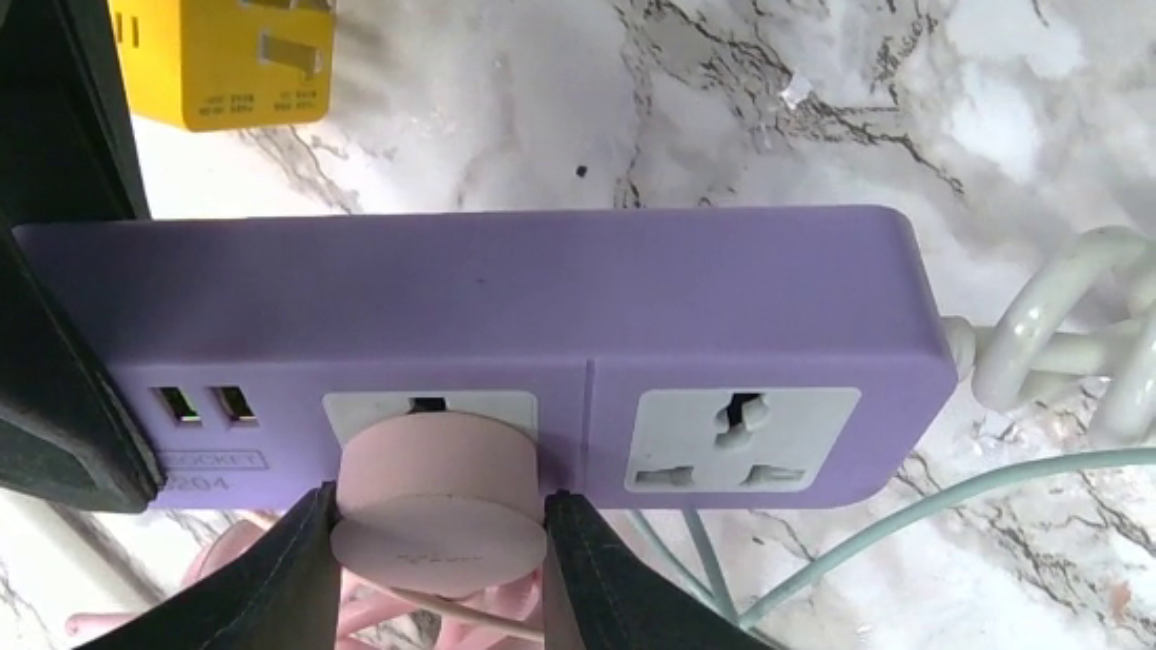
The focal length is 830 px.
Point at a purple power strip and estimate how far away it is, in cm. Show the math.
Position in the image: (589, 312)
Opposite edges: (110, 370), (949, 354)
Size in pixels = √((949 − 110)² + (370 − 354)²) = 839 px
Actual size ≈ 12.3 cm
Distance = focal length × actual size ÷ size in pixels = 830 × 12.3 ÷ 839 = 12.2 cm
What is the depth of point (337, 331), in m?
0.120
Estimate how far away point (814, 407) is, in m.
0.126
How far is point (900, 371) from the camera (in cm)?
11.8
